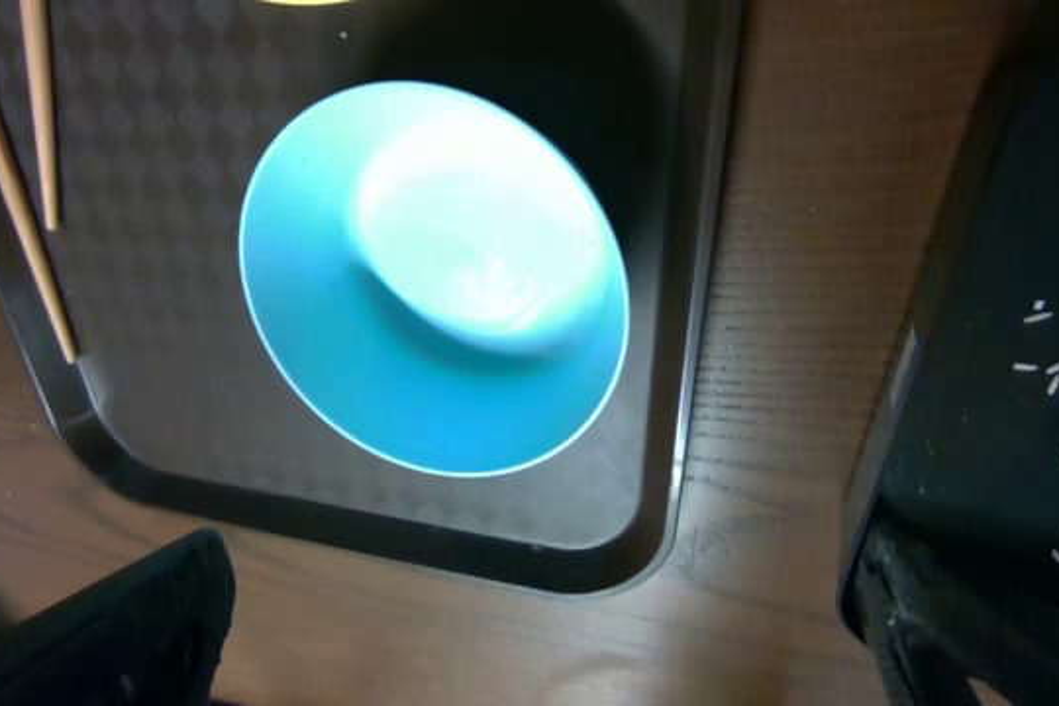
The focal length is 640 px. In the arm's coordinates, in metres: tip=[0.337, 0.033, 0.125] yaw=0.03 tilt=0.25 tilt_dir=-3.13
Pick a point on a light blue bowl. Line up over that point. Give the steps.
Light blue bowl: at (461, 399)
Spot straight below the gripper: (613, 346)
Offset right in the image ≈ -0.056 m
Offset up in the image ≈ -0.039 m
Image right, in the arm's axes = (cos(yaw), sin(yaw)) = (cos(0.03), sin(0.03)) = (1.000, 0.030)
Image up, in the arm's axes = (-sin(yaw), cos(yaw)) = (-0.030, 1.000)
Move = offset right * image right + offset up * image up = -0.056 * (1.000, 0.030) + (-0.039) * (-0.030, 1.000) = (-0.055, -0.041) m
New position = tip + move = (0.337, 0.033) + (-0.055, -0.041) = (0.282, -0.008) m
Length of the move = sqrt((-0.055)^2 + (-0.041)^2) = 0.069 m
Already lined up (within 0.02 m)? 0.069 >= 0.02, so no
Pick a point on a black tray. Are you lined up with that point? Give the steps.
Black tray: at (187, 77)
Spot straight below the gripper: (613, 346)
Offset right in the image ≈ -0.159 m
Offset up in the image ≈ 0.067 m
Image right, in the arm's axes = (cos(yaw), sin(yaw)) = (cos(0.03), sin(0.03)) = (1.000, 0.030)
Image up, in the arm's axes = (-sin(yaw), cos(yaw)) = (-0.030, 1.000)
Move = offset right * image right + offset up * image up = -0.159 * (1.000, 0.030) + 0.067 * (-0.030, 1.000) = (-0.161, 0.062) m
New position = tip + move = (0.337, 0.033) + (-0.161, 0.062) = (0.176, 0.095) m
Length of the move = sqrt((-0.161)^2 + 0.062^2) = 0.173 m
Lined up (within 0.02 m)? 0.173 >= 0.02, so no
